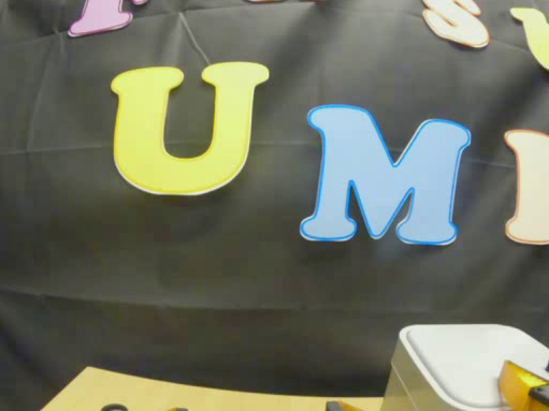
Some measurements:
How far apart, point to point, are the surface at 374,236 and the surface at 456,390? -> 49.3 cm.
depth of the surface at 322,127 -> 74.8 cm.
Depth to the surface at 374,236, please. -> 73.9 cm.
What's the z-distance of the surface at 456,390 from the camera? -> 26.4 cm.
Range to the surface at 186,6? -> 75.7 cm.
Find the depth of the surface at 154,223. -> 72.9 cm.
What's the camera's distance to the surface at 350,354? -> 72.9 cm.
